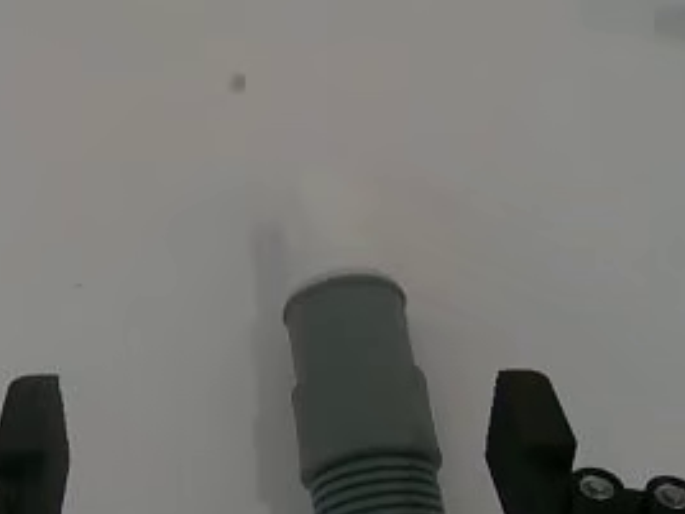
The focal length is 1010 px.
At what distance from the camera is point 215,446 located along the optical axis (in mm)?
214

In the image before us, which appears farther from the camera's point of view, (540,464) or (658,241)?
(658,241)

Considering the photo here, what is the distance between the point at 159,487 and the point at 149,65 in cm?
12.3

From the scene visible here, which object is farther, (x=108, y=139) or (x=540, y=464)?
(x=108, y=139)

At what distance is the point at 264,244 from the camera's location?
238 mm

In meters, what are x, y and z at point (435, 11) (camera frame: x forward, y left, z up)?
(0.271, -0.024, 0.065)

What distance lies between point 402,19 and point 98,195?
9.3 cm

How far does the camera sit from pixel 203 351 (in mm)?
226

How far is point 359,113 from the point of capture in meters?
0.26

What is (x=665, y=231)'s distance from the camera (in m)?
0.23

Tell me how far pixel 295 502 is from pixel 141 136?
0.359 ft

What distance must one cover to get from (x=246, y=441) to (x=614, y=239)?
0.299 ft

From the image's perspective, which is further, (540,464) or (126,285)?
(126,285)

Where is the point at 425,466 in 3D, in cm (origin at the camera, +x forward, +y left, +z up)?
(17.8, -1.4, -3.7)

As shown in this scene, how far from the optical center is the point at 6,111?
0.908ft

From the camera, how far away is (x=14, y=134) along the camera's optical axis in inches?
10.69

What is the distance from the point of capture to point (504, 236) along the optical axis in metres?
0.23

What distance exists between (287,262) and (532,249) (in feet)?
0.18

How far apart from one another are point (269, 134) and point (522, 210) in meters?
0.07

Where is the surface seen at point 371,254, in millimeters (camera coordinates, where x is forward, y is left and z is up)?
(233, -6, 0)

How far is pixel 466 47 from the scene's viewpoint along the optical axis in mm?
263
